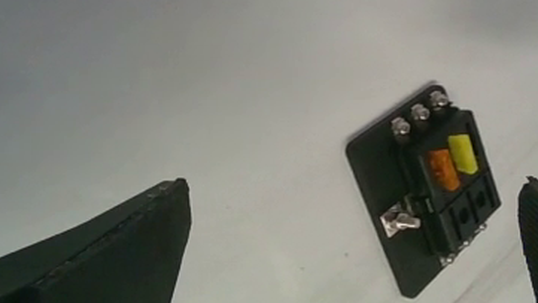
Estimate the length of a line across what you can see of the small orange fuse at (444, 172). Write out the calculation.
Actual size ≈ 2.0 cm
Endpoints: (436, 150), (451, 189)
Size in the image = sqrt((451 - 436)^2 + (189 - 150)^2) = 42 px
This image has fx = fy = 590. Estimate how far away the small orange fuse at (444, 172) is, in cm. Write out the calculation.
Distance from the camera = focal length * actual size / size in the image = 590 * 2.0 / 42 = 28.1 cm
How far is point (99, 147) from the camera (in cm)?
19.4
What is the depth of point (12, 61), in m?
0.177
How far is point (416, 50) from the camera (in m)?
0.294
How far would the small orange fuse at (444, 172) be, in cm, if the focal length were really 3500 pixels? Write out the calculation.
Distance from the camera = focal length * actual size / size in the image = 3500 * 2.0 / 42 = 166.7 cm
